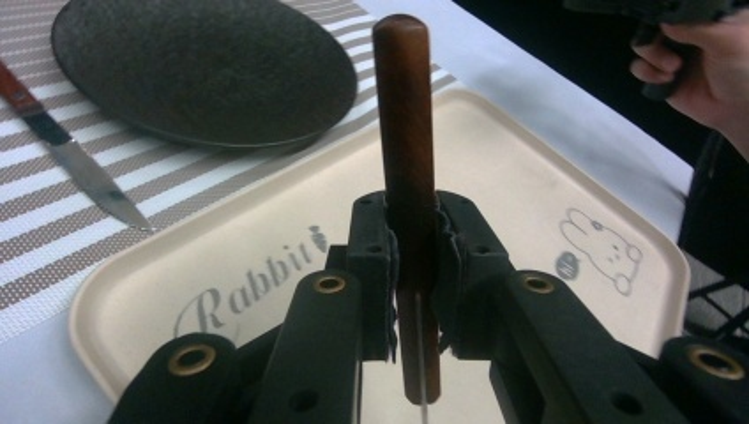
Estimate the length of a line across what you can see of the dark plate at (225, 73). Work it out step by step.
Actual size ~ 19.6 cm
Edge pixels: (68, 74), (354, 74)
Size in the image = 354 - 68 = 286 px
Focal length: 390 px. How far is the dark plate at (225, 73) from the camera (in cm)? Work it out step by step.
Distance = focal length * actual size / size in the image = 390 * 19.6 / 286 = 26.7 cm
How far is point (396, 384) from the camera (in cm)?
19.9
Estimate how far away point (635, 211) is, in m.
0.353
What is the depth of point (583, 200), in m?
0.356
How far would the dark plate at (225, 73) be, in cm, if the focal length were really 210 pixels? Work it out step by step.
Distance = focal length * actual size / size in the image = 210 * 19.6 / 286 = 14.4 cm
